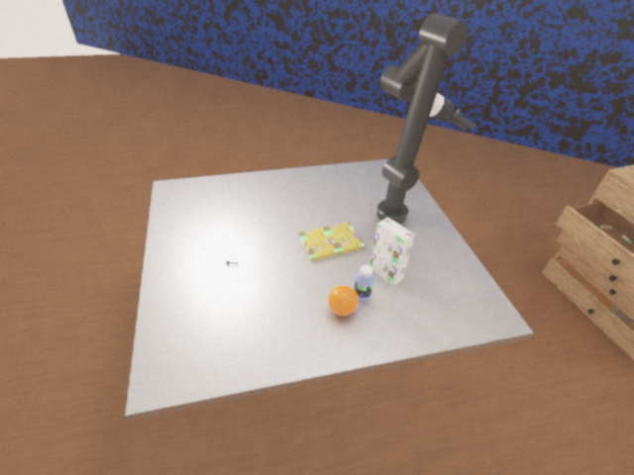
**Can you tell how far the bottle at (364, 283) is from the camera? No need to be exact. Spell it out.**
one hundred one centimetres

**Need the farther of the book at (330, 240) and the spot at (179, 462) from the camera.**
the spot at (179, 462)

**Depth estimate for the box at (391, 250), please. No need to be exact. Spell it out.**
one hundred four centimetres

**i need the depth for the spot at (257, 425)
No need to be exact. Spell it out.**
one hundred fifty-two centimetres

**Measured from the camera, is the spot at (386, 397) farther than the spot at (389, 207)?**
yep

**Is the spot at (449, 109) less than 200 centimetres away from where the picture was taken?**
yep

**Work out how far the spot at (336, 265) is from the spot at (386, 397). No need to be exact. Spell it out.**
seventy-eight centimetres

